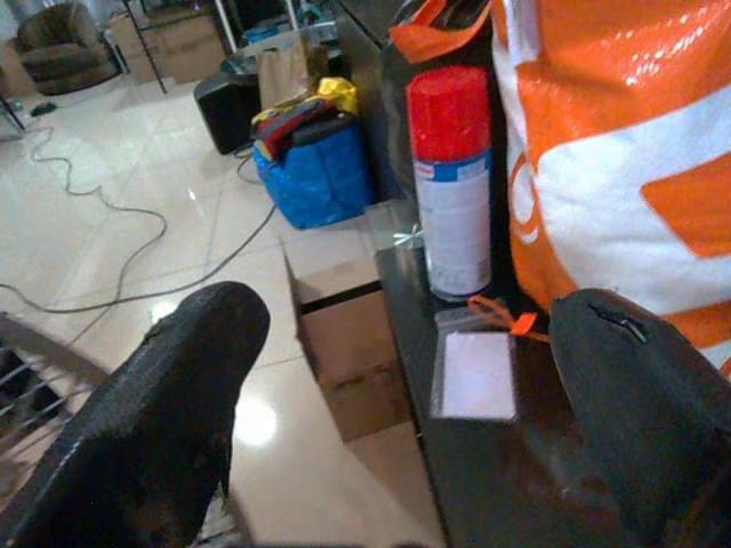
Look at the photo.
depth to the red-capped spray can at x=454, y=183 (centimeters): 34.4
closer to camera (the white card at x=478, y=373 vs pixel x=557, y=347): pixel x=557, y=347
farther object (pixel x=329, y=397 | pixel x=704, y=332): pixel x=329, y=397
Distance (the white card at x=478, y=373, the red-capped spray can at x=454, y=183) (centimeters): 14.6
